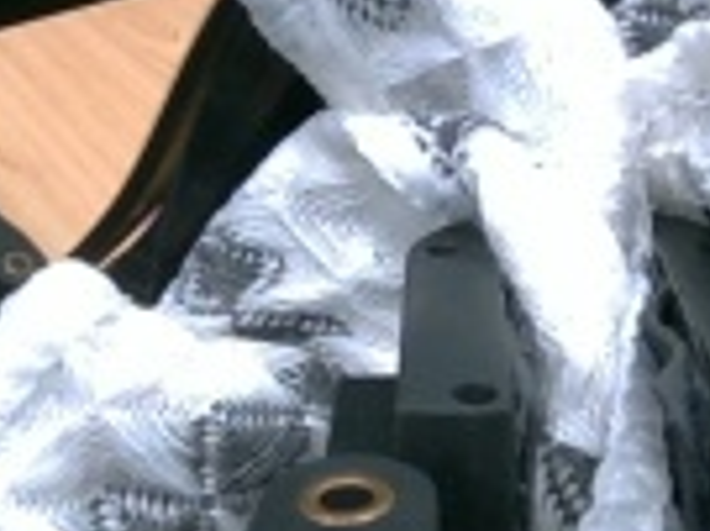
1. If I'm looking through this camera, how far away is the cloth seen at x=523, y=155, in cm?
It's about 9.2 cm away.
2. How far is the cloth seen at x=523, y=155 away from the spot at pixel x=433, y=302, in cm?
Just about 1.5 cm.
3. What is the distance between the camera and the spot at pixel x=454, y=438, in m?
It's about 0.074 m away.
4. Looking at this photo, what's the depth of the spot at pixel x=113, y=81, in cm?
47.4 cm, roughly.
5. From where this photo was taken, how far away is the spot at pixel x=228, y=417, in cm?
Its depth is about 9.5 cm.
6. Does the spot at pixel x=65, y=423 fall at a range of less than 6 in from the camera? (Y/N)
Y
